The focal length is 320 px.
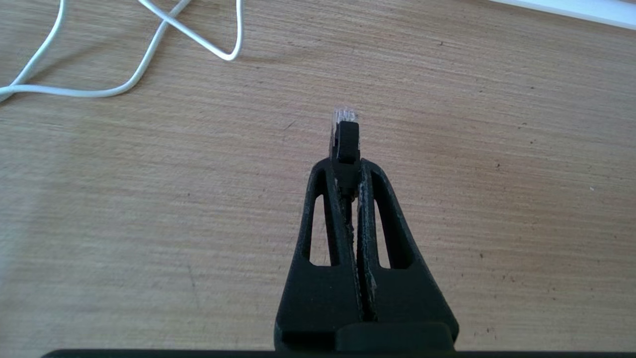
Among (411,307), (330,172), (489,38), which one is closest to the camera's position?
(411,307)

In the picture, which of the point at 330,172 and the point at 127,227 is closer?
the point at 330,172

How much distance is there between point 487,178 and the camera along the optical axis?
17.0cm

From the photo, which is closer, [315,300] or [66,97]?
[315,300]

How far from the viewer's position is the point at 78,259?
145mm

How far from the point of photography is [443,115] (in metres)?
0.17

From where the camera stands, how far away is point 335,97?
16.9 centimetres

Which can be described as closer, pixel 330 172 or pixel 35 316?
pixel 330 172

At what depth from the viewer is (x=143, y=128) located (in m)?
0.16

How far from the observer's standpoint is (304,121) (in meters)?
0.17

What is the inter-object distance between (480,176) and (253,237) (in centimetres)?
12.1

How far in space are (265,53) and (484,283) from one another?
162 millimetres

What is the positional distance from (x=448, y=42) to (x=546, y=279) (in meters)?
0.14

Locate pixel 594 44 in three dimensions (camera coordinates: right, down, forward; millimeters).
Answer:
(166, -81, 190)

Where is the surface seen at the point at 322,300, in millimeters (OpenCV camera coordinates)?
(2, 27, 74)

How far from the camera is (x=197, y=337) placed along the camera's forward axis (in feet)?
0.47

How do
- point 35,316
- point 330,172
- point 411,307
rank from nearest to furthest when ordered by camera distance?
point 411,307, point 330,172, point 35,316

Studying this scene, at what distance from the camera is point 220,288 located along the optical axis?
0.488ft

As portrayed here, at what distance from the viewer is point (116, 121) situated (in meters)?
0.15

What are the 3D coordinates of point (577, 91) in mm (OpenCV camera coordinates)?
(151, -52, 184)

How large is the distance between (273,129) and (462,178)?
0.10 meters

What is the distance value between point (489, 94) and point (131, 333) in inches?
8.46

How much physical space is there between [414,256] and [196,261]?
4.14 inches
